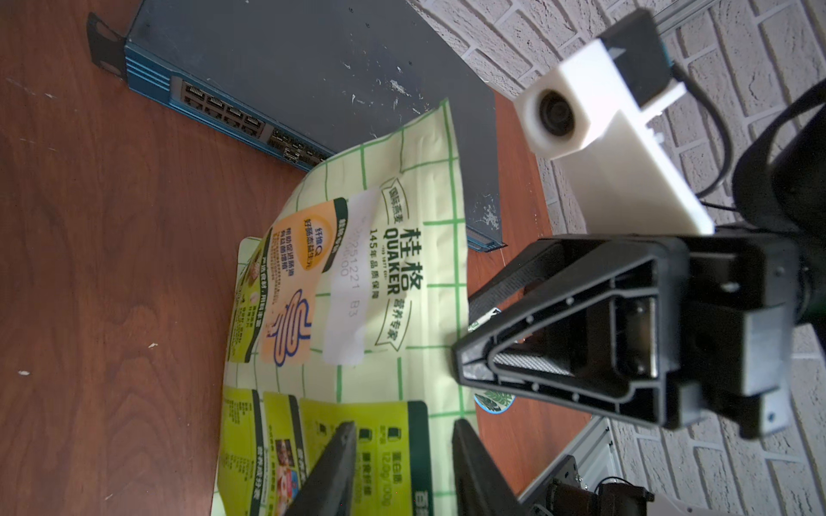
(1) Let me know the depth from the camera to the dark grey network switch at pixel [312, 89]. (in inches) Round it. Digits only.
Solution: 11
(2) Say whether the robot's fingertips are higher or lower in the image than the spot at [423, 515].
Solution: higher
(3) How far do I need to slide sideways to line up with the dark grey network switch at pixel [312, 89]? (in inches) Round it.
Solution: 4 left
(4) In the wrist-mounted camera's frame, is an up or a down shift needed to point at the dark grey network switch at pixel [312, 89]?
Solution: up
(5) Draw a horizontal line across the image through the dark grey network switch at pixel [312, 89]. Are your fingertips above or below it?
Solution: below
